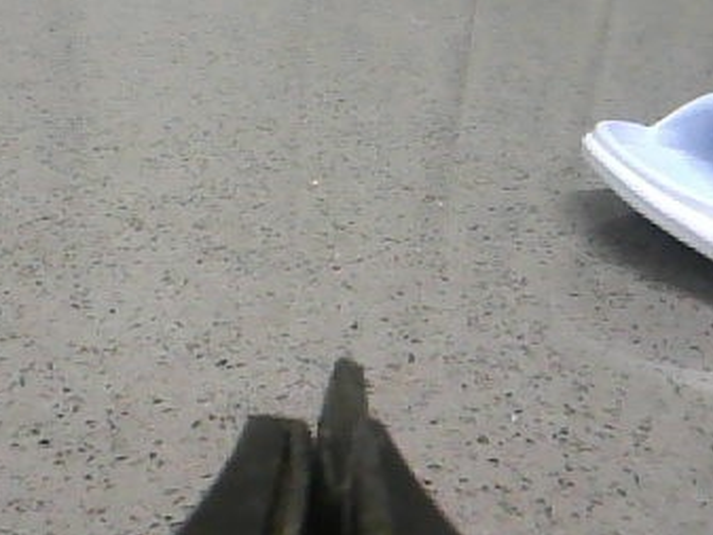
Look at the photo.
Operator: Estimate the real-world distance between the point at column 388, row 392 and the point at column 77, row 157.
Robot: 172 mm
Operator: Depth estimate for the point at column 680, row 303, please.
Robot: 317 mm
Operator: Tell me: the point at column 208, row 423 or the point at column 673, row 98, which is nearer the camera?
Robot: The point at column 208, row 423
Operator: I want to know how far the point at column 673, row 98 is from the point at column 208, row 423.
Robot: 331 mm
Operator: The point at column 665, row 472 — depth?
Robot: 243 mm
